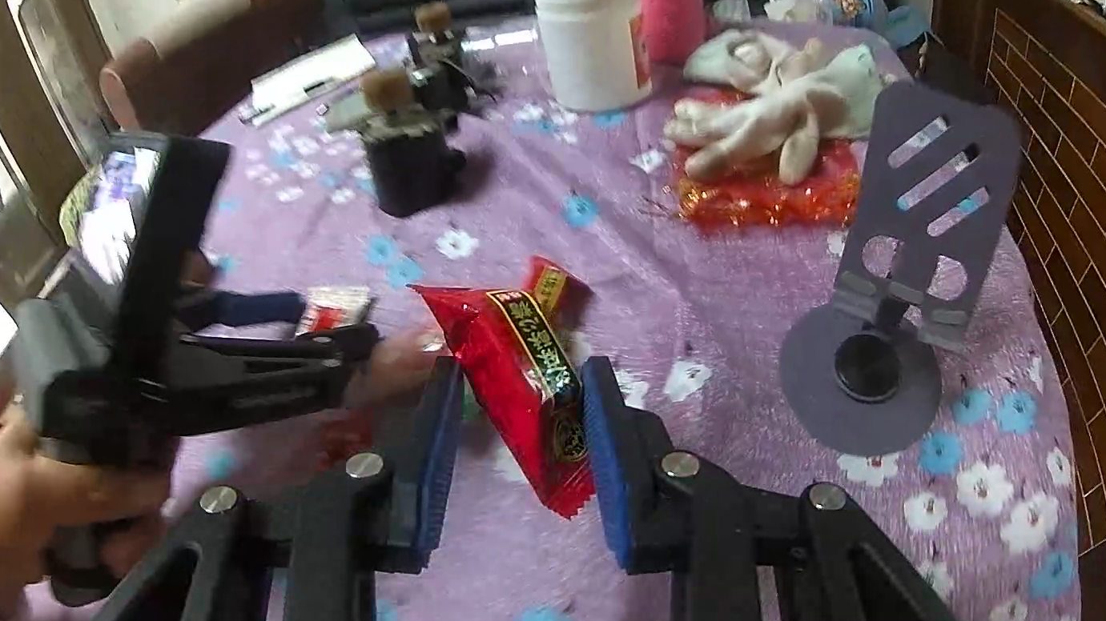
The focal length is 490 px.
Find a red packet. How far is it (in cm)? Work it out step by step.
Location: (505, 344)
Edge pixels: (482, 406), (567, 357)
Size in the image = sqrt((567 - 482)^2 + (406 - 357)^2) = 98 px
Physical size ≈ 2.3 cm
Distance from the camera = focal length * physical size / size in the image = 490 * 2.3 / 98 = 11.5 cm
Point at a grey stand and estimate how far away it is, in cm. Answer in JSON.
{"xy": [856, 369], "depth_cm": 17.1}
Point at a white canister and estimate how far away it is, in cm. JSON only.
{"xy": [589, 8], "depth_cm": 32.8}
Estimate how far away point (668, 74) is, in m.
0.41
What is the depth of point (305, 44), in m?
1.62
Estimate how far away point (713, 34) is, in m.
0.42
